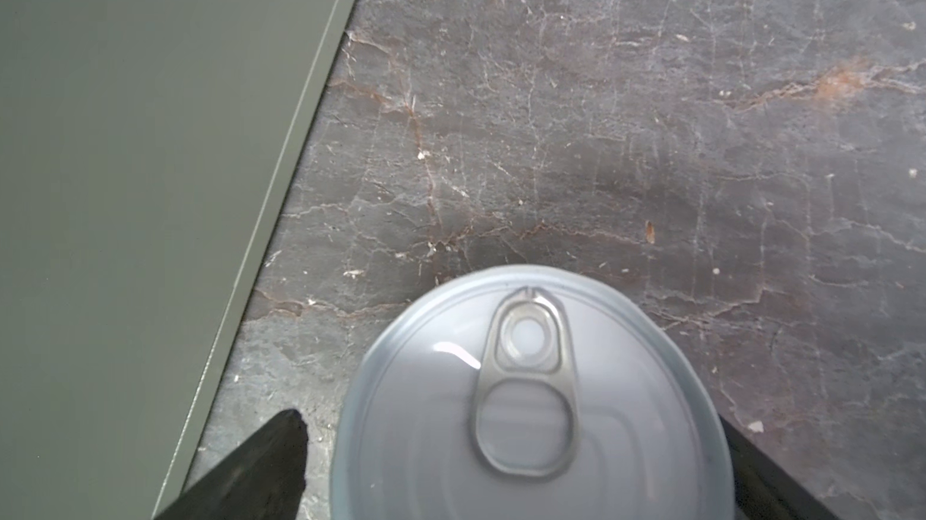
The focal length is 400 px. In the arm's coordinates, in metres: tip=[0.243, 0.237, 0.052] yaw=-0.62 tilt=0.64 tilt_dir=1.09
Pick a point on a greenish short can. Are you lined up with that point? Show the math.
Greenish short can: pixel (532, 454)
Going straight down, the gripper lands at: (492, 437)
Offset right in the image ≈ 0.010 m
Offset up in the image ≈ 0.003 m
Image right, in the arm's axes = (cos(yaw), sin(yaw)) = (cos(-0.62), sin(-0.62)) = (0.814, -0.581)
Image up, in the arm's axes = (-sin(yaw), cos(yaw)) = (0.581, 0.814)
Move = offset right × image right + offset up × image up = 0.010 × (0.814, -0.581) + 0.003 × (0.581, 0.814) = (0.010, -0.003) m
Target = tip + move = (0.243, 0.237) + (0.010, -0.003) = (0.253, 0.234) m
Distance to move = √(0.010² + (-0.003)²) = 0.010 m
Lined up (within 0.02 m)? 0.010 < 0.02, so yes
